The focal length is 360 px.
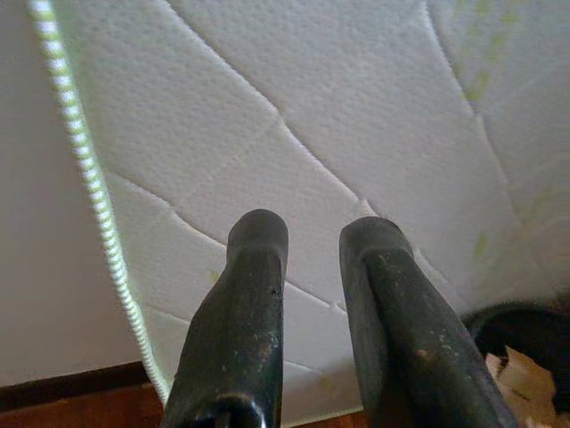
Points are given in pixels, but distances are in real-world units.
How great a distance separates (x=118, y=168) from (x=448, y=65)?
23.8 centimetres

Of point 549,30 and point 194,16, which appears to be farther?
point 549,30

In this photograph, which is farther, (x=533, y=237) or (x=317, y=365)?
(x=317, y=365)

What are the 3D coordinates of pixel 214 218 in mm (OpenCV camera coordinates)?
(-59, 2, 293)

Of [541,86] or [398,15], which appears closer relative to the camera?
[398,15]

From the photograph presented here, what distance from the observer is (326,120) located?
25.7 cm

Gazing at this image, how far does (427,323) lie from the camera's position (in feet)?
0.19

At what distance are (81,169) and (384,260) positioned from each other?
233 mm

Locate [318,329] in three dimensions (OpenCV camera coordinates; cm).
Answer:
(3.9, 14.1, 45.0)

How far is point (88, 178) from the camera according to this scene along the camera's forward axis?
245 millimetres

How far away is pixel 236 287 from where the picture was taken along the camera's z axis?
6.6 cm

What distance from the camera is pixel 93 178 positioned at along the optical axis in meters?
0.24

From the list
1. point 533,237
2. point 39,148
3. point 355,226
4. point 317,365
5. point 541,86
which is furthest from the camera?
point 317,365

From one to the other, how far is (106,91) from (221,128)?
0.233 ft

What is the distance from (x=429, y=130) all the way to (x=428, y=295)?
0.25m

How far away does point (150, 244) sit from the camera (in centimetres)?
29.6

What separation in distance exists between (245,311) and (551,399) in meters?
0.68

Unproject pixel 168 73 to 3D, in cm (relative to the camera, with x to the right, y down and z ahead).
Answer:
(-6.9, -8.4, 21.1)

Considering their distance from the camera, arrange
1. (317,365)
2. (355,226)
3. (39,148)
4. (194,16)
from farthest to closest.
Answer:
(317,365) → (39,148) → (194,16) → (355,226)

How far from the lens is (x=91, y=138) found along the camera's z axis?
0.745ft

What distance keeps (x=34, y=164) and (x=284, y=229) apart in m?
0.22

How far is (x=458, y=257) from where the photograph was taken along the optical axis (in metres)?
0.42

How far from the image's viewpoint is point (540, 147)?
0.33 meters
